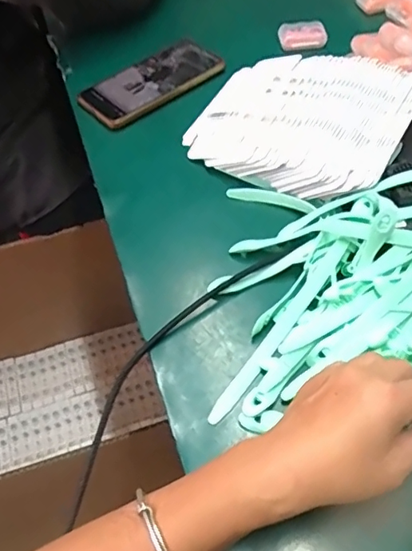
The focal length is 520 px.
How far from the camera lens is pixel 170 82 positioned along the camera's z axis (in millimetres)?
603

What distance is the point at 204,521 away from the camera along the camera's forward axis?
0.897 ft

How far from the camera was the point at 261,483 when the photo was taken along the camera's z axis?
27.9cm

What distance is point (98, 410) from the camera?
0.964 meters

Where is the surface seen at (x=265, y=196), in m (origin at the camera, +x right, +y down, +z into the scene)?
(0.056, -0.074, 0.494)

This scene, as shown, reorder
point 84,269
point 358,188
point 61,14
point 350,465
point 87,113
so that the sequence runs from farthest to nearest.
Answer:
point 84,269 → point 61,14 → point 87,113 → point 358,188 → point 350,465

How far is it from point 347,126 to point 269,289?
17.3cm

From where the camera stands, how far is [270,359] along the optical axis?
394mm

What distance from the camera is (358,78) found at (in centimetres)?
52.9

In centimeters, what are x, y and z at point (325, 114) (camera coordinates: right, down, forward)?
(11.3, -15.2, 49.9)

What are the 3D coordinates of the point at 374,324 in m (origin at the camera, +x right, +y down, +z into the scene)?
(0.127, 0.037, 0.388)

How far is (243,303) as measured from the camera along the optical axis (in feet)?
1.421

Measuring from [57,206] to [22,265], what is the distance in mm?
110

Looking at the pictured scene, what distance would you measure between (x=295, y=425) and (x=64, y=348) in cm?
81.3

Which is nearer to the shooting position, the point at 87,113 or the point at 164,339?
the point at 164,339

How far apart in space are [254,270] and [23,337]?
0.702 metres

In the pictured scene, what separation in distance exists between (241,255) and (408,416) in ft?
0.717

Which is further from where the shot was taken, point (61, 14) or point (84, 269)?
point (84, 269)

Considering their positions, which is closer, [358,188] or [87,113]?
[358,188]

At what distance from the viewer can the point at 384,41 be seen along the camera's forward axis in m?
0.586

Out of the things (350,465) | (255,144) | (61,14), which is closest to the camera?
(350,465)

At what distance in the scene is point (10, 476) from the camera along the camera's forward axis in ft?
1.916

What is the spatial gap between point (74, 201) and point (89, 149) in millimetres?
294
